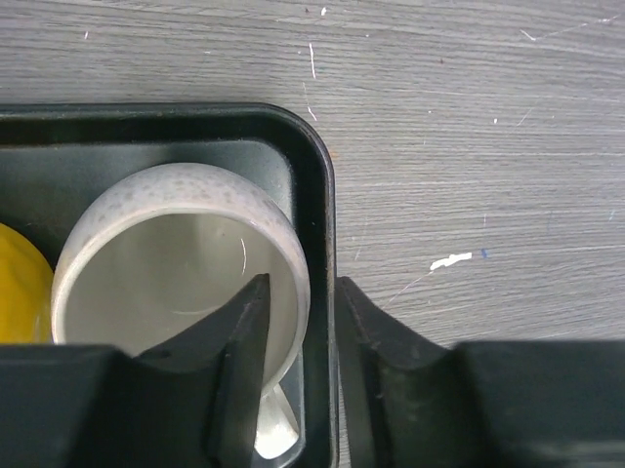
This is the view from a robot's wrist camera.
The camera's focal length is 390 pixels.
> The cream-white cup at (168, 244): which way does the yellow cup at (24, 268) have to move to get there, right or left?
right
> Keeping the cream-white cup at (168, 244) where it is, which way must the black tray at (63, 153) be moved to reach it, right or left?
right
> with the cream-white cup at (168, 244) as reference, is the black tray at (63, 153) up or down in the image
up
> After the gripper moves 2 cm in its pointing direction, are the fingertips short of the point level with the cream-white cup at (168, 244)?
Yes
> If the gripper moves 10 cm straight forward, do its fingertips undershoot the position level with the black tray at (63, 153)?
No
